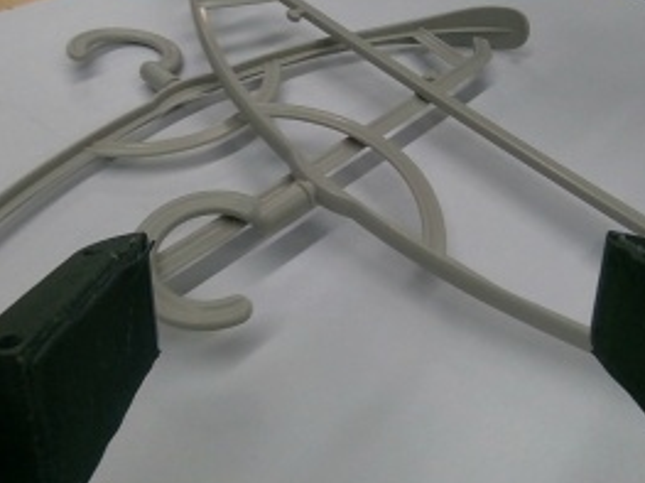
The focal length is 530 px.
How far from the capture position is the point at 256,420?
186mm

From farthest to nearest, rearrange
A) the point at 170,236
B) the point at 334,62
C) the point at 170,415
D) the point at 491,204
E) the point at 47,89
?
the point at 334,62 > the point at 47,89 > the point at 491,204 > the point at 170,236 > the point at 170,415

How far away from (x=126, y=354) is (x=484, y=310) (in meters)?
0.170

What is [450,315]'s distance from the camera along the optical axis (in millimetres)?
218

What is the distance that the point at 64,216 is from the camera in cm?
23.9

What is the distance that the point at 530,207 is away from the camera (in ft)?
0.859

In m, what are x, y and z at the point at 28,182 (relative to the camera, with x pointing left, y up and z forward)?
(0.132, 0.026, 0.237)

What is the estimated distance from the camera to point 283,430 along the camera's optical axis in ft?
0.604

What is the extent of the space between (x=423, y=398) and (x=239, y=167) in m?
0.142

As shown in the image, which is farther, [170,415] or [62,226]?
[62,226]

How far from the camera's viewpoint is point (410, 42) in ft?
1.123

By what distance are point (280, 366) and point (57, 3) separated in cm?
31.2

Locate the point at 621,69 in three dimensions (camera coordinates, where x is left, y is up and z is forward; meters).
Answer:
(-0.199, 0.114, 0.350)

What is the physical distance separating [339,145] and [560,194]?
11.4 centimetres

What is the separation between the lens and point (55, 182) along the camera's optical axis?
24.4 centimetres

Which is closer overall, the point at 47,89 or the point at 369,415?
the point at 369,415

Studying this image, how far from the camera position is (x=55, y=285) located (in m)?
0.076

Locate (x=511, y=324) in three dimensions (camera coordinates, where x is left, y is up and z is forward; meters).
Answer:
(-0.077, -0.034, 0.218)

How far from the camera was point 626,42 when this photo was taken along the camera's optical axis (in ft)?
1.227

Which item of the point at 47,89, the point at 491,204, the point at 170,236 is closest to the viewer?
the point at 170,236

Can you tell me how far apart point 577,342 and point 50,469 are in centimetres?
18.6

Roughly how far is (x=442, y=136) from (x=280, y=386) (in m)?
0.169

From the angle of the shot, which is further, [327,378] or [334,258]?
[334,258]
